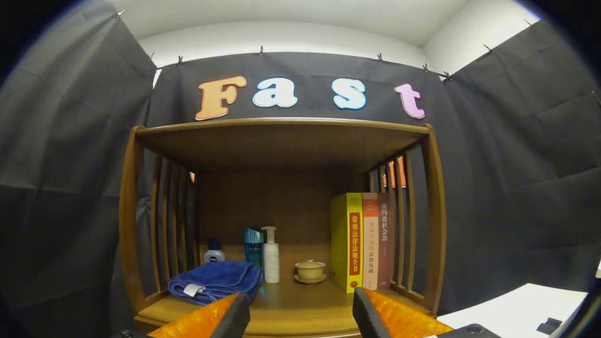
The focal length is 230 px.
Operator: What is the Euclidean distance between the saucer located at (x=310, y=282) and the white pump bottle located at (x=270, y=254)?
Robot: Approximately 5.8 inches
Operator: What's the depth of the folded blue towel located at (x=215, y=280) in this frame?
Robot: Approximately 15.8 inches
Operator: Guess how far point (x=375, y=111) is from the lens.
Robot: Approximately 49.6 inches
Operator: For the log: distance between the worktop located at (x=294, y=304) and the folded blue towel located at (x=215, y=280)?
Robot: Approximately 7.2 inches
Operator: what is distance between the wooden cabinet located at (x=281, y=221) and the small bottle located at (x=214, y=251)
Robot: Approximately 9.1 inches
Operator: For this photo, is the worktop located at (x=294, y=304) or the saucer located at (x=310, y=282) closer to the camera?
Robot: The worktop
Operator: depth from camera for point (x=165, y=179)
Robot: Approximately 18.8 inches
